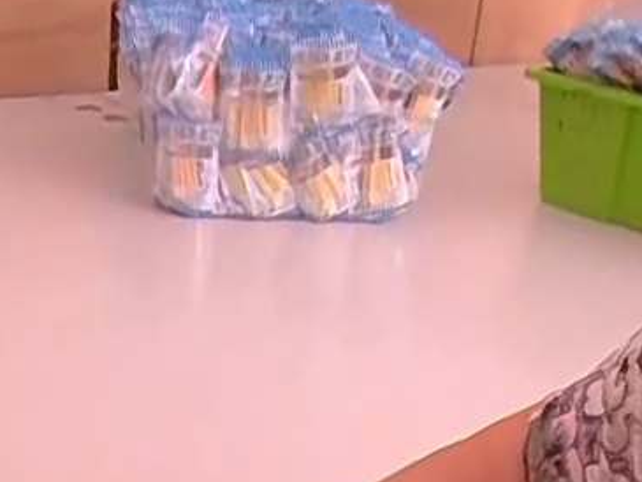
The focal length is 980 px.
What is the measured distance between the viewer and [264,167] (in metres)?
1.008

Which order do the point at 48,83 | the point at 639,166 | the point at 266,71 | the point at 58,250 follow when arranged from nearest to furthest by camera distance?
the point at 266,71, the point at 639,166, the point at 58,250, the point at 48,83

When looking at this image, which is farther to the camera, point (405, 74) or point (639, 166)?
point (639, 166)

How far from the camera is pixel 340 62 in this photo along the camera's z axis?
0.946 m

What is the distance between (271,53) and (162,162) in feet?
0.518

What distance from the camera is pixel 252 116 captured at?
97.5 cm

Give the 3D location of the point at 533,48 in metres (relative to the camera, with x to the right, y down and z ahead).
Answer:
(0.474, -0.429, 2.197)

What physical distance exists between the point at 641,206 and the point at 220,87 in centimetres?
47.4

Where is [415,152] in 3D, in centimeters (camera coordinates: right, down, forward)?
(10.0, -9.3, 103.1)

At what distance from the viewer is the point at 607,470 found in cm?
34.9

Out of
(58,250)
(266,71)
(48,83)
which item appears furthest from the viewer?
(48,83)

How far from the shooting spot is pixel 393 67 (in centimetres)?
97.0

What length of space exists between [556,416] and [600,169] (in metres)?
0.747

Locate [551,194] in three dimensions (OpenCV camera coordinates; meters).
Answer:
(0.259, -0.053, 1.110)

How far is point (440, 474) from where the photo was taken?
16.45 inches

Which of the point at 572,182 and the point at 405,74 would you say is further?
the point at 572,182

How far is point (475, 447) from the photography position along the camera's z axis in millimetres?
429

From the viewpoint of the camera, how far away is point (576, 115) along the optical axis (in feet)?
3.635

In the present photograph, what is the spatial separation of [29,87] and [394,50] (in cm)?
83.9

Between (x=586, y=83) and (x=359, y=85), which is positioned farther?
(x=586, y=83)

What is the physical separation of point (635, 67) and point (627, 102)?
0.053 m

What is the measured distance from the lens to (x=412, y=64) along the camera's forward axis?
0.984m

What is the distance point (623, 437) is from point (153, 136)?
0.725 meters
